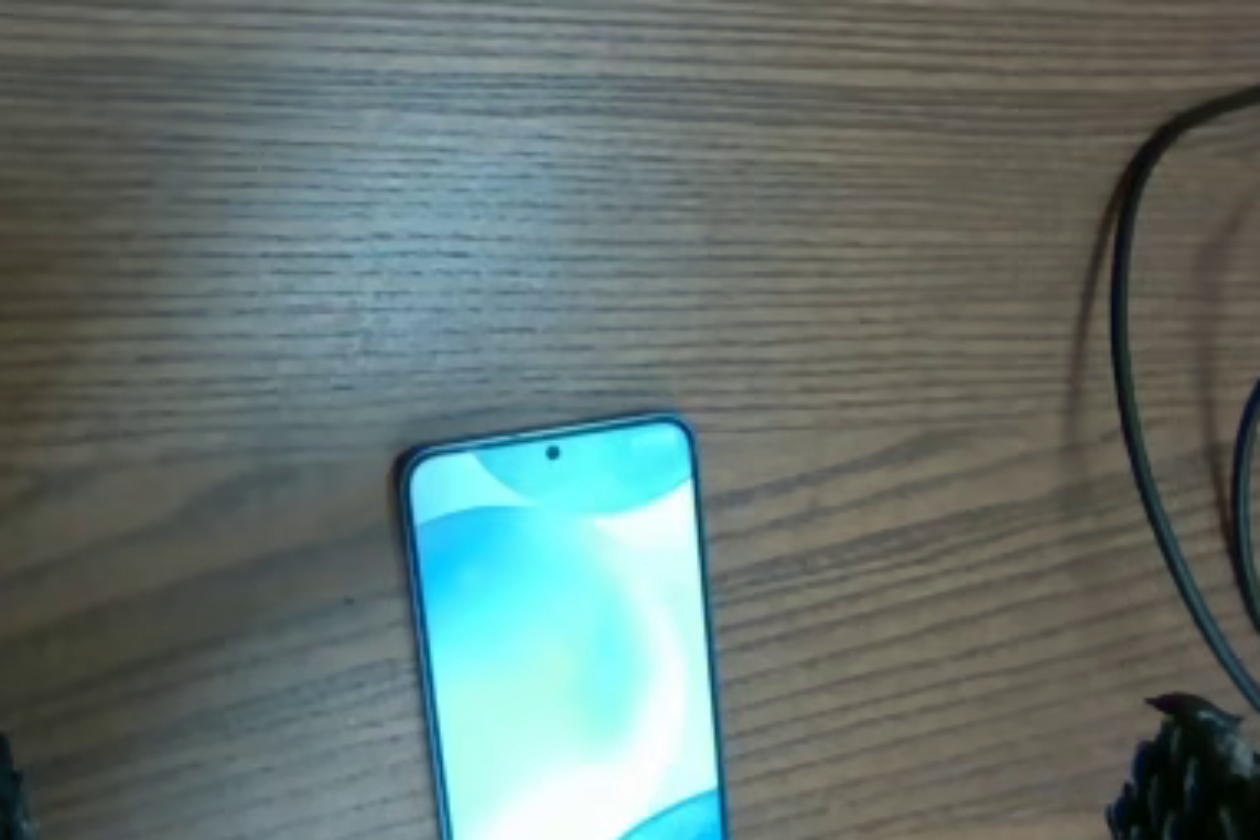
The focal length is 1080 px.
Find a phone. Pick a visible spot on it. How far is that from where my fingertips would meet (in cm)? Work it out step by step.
Where the fingertips would meet: at (534, 789), depth ~ 9.5 cm
Phone: at (553, 520), depth ~ 26.3 cm
Ahead = object depth - fingertip depth = 26.3 - 9.5 = 16.8 cm
Right of the fingertips ~ 0.3 cm
Down from the fingertips ~ -0.6 cm
Straight-line distance = sqrt(ahead**2 + right**2 + down**2) = sqrt(16.8**2 + 0.3**2 + (-0.6)**2) = 16.8 cm
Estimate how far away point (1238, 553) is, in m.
0.337
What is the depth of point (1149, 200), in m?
0.317
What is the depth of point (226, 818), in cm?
25.6
